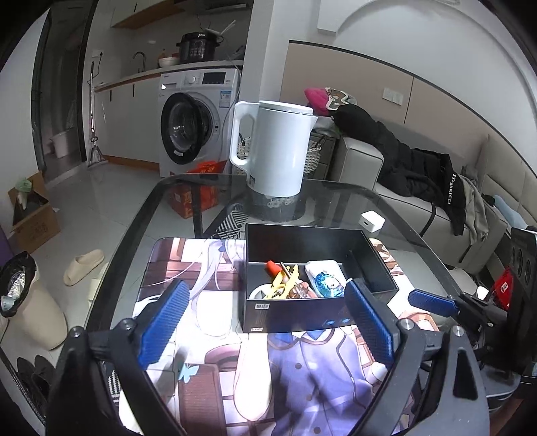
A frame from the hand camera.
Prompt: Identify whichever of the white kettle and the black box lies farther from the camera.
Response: the white kettle

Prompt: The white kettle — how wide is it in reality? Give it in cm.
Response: 18.5 centimeters

